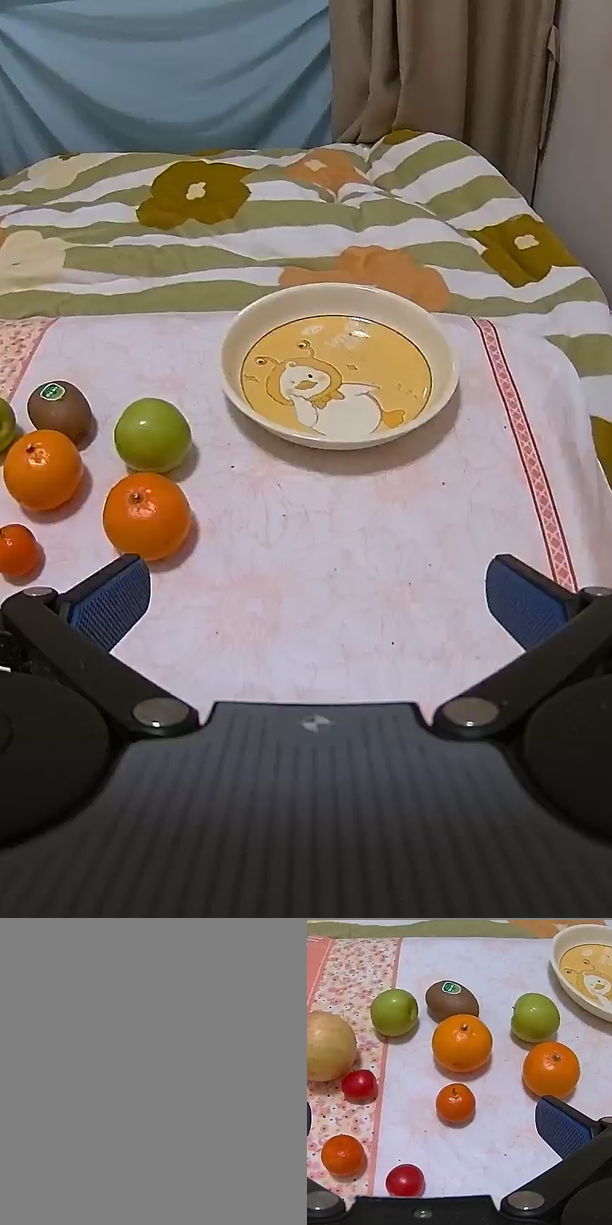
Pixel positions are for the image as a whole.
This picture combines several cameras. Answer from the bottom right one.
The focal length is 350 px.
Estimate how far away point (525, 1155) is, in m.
0.300
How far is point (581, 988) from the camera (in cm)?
43.4
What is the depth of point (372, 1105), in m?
0.345
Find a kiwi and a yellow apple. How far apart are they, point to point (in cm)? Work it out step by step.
Kiwi: at (452, 1000), depth ≈ 39.0 cm
Yellow apple: at (325, 1045), depth ≈ 32.6 cm
Offset in the image plane ≈ 13.4 cm
Depth offset = 39.0 - 32.6 = 6.4 cm
Distance = √(offset in the image plane² + depth offset²) = √(13.4² + 6.4²) = 14.8 cm
